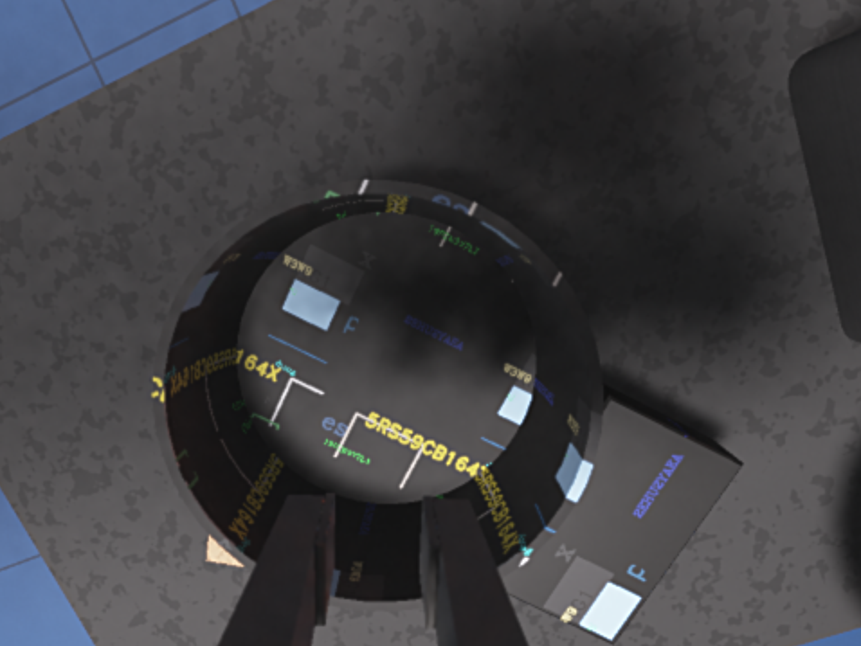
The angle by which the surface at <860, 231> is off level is 90 deg.
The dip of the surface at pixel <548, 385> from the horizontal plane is 81 deg.
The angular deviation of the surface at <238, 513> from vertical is 1 deg.
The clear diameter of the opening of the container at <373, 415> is 96 millimetres.
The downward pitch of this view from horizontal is 80 deg.
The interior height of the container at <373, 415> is 45 millimetres.
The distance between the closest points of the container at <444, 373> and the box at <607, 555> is 6 millimetres.
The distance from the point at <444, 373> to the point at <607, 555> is 68 millimetres.
